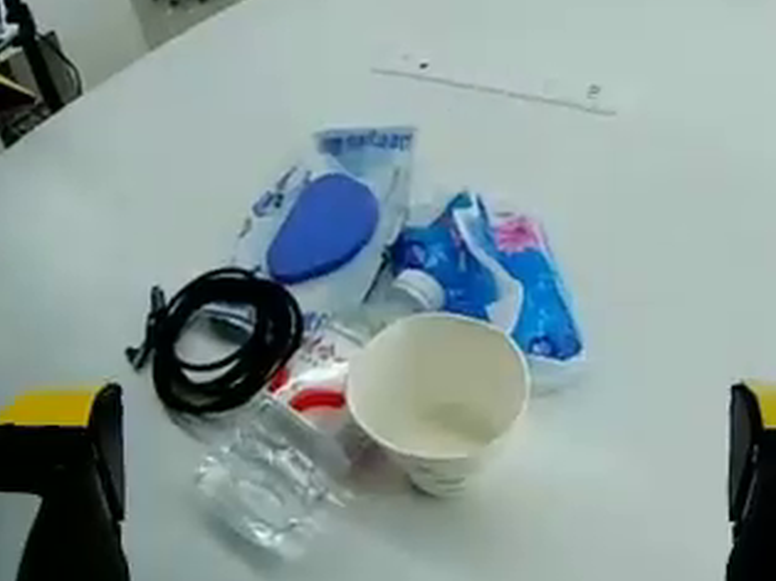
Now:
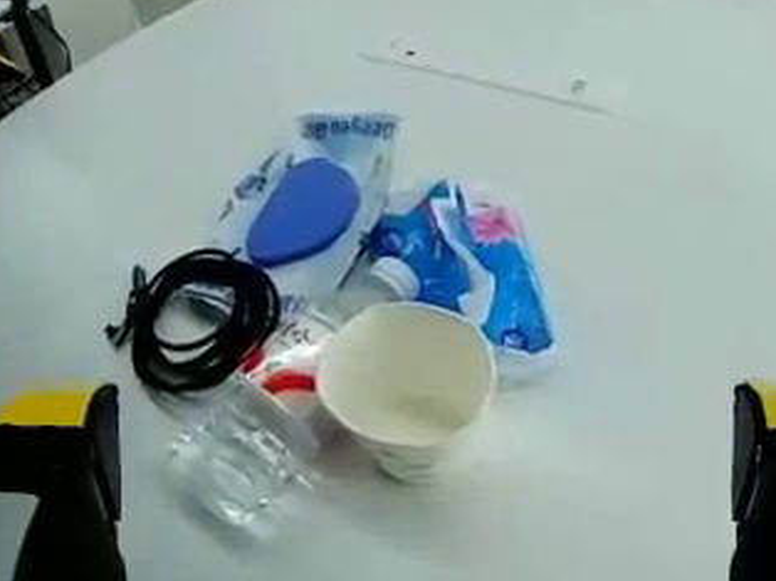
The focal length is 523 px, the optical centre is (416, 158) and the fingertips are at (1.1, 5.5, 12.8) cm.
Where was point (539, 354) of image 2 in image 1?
[569, 361]
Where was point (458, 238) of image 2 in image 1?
[482, 248]
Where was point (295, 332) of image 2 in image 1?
[320, 348]
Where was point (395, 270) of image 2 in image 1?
[420, 282]
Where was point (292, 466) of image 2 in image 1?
[322, 484]
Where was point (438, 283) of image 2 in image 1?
[464, 293]
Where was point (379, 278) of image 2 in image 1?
[403, 290]
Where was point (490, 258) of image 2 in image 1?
[516, 266]
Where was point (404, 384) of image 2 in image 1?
[433, 395]
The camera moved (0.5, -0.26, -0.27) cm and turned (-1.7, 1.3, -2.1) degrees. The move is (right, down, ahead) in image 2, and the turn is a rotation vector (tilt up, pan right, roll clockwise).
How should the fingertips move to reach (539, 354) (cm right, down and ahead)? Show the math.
Same point in image 1: (569, 361)
Lens distortion: too large to triangulate
Depth ≈ 27.7 cm
Right of the camera ≈ 7.0 cm
Down from the camera ≈ 11.2 cm
Offset = (right, down, depth) - fingertips = (7.0, 11.2, 27.7) - (1.1, 5.5, 12.8) = (5.9, 5.7, 14.9) cm
Between the fingers? no
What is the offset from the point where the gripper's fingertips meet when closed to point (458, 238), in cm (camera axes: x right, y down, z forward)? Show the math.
Same point in image 1: (482, 248)
Lens distortion: small
Without the rotation = (482, 248) rotated by (1.7, -1.3, 2.1) degrees = (467, 234)
Disparity in x = 467 - 458 = 9 px, too small to triangulate
Depth ≈ 31.7 cm
Right of the camera = (x - centre x) * depth / focal length = (458 - 416) * 31.7 / 523 = 2.5 cm
Down from the camera = (y - centre y) * depth / focal length = (238 - 158) * 31.7 / 523 = 4.8 cm
Offset = (right, down, depth) - fingertips = (2.5, 4.8, 31.7) - (1.1, 5.5, 12.8) = (1.4, -0.7, 18.9) cm
Between the fingers? no
